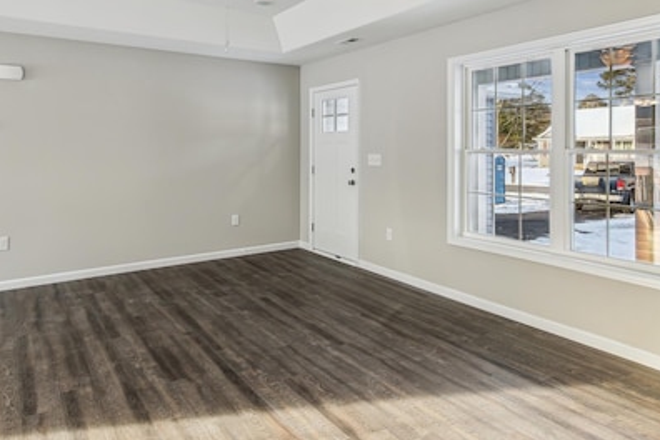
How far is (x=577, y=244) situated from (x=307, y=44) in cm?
325

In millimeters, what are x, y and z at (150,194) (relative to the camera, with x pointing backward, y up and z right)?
(-5511, 313, -2059)

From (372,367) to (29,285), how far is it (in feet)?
12.1

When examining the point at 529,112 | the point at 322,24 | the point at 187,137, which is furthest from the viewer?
the point at 187,137

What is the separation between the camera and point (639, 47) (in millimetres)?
3205

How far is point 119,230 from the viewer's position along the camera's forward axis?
17.6 feet

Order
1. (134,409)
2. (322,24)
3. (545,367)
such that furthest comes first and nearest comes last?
(322,24), (545,367), (134,409)

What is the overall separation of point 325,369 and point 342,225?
2.90 metres

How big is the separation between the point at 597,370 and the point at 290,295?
8.30ft

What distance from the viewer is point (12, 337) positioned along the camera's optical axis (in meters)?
3.64

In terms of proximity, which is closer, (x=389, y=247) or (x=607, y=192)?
(x=607, y=192)

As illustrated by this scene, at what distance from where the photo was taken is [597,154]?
3.49 metres

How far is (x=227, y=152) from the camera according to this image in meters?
5.99

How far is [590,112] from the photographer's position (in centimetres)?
350

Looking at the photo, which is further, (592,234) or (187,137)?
(187,137)

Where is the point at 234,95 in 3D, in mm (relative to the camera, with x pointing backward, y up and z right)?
(-5945, 1577, -1211)

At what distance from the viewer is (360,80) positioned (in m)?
5.39

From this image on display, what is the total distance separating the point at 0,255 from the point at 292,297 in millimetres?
2888

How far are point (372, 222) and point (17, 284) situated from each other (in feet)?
12.1

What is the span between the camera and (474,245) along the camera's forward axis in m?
4.33

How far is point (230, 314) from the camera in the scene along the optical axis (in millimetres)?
4166

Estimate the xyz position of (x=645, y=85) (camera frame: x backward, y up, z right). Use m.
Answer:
(-3.21, 0.90, 2.10)

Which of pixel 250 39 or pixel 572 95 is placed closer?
pixel 572 95
